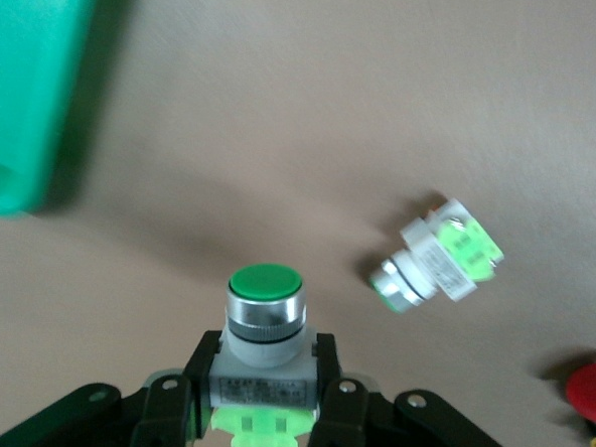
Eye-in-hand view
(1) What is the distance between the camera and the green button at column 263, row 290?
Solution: 130 mm or so.
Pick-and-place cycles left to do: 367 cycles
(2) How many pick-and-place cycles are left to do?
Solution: There are 367 cycles left to do.
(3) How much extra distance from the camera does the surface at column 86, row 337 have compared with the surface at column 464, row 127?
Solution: By about 59 mm.
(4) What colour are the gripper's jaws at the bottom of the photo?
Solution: The gripper's jaws are black.
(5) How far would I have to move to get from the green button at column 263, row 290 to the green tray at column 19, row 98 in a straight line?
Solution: That's roughly 190 mm.
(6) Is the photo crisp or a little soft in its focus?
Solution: A little soft
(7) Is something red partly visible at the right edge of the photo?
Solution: Yes, a red object is partly visible at the right edge.
